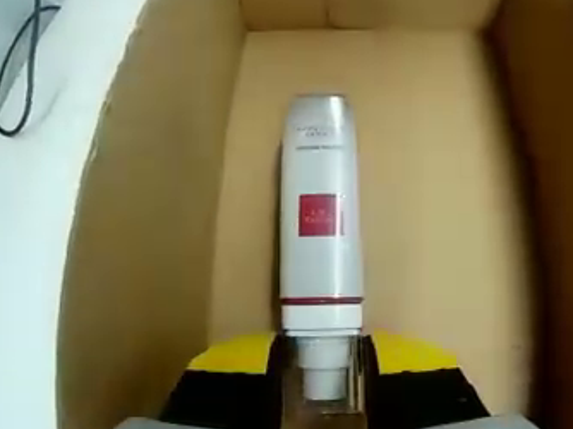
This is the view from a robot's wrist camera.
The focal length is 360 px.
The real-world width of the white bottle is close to 2.8 centimetres.
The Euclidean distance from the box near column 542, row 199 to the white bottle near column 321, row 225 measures 9.9 centimetres.
